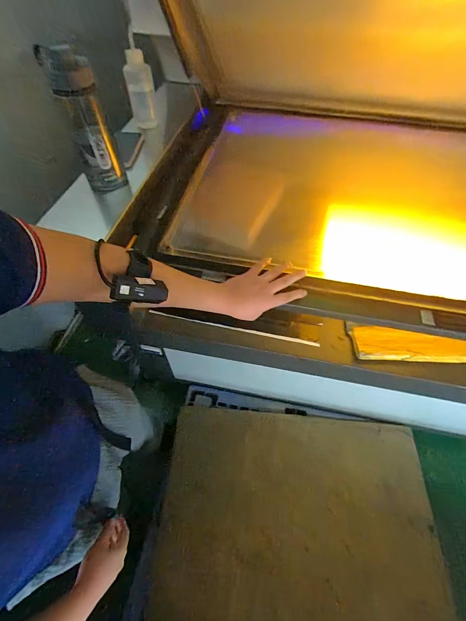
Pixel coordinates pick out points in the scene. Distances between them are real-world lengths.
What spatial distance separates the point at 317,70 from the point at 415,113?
0.379 metres

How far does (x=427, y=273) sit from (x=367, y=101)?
62.9 cm

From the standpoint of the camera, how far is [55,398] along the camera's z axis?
457mm

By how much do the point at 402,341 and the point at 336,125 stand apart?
31.09 inches

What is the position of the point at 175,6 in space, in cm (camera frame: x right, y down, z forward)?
(-12.4, -65.5, 63.2)

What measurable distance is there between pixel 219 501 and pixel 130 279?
1.119 meters

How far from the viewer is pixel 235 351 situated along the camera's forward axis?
83.6 cm

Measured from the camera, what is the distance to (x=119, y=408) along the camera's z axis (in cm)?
64.8

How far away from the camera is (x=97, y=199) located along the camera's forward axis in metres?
0.711

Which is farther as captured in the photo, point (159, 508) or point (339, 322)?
point (159, 508)

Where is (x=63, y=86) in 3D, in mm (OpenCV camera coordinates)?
(-304, -403, 526)

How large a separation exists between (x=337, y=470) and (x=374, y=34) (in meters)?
1.445

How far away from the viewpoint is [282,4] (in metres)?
0.686

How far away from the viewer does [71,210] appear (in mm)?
732

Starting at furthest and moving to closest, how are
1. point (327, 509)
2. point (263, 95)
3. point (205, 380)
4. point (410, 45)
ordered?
point (205, 380) > point (327, 509) > point (263, 95) > point (410, 45)

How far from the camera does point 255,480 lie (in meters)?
1.203

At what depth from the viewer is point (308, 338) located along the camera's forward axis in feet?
2.671

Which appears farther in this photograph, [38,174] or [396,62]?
[396,62]

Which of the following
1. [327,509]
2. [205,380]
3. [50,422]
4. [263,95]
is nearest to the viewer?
[50,422]

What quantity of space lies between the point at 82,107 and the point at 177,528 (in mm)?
1321

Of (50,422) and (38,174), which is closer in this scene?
(50,422)

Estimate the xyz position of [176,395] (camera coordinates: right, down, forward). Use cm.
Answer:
(-27.1, 40.7, 140.8)

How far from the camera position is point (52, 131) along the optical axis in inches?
23.59
